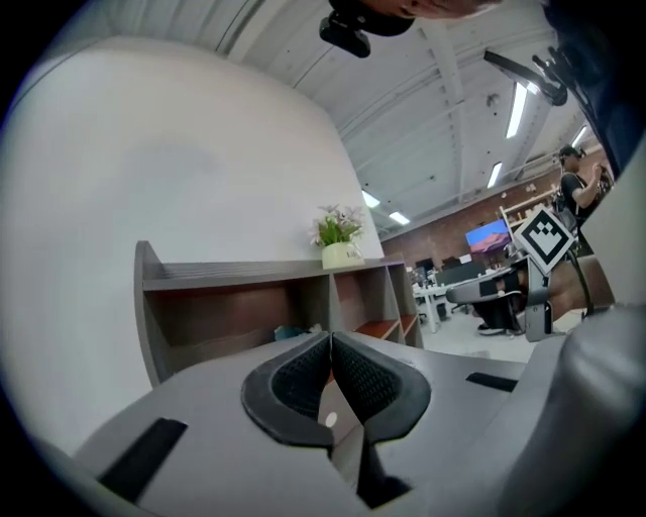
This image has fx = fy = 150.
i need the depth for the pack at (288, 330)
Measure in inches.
12.1 in
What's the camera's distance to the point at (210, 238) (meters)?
0.285 m
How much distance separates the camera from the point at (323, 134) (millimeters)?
892 mm
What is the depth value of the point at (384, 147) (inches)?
73.1 in
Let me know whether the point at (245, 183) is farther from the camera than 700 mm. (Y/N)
N
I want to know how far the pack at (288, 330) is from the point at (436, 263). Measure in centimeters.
523.2 cm
